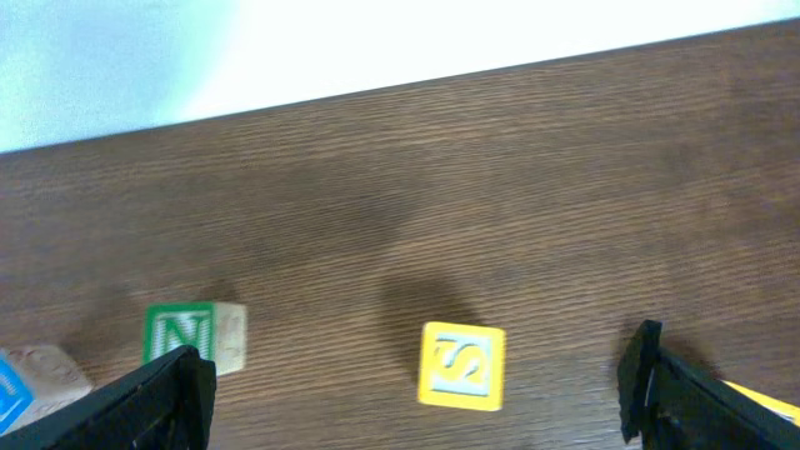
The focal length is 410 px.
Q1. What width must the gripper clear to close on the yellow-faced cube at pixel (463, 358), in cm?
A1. 3 centimeters

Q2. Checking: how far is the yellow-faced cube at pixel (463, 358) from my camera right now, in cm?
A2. 16 centimeters

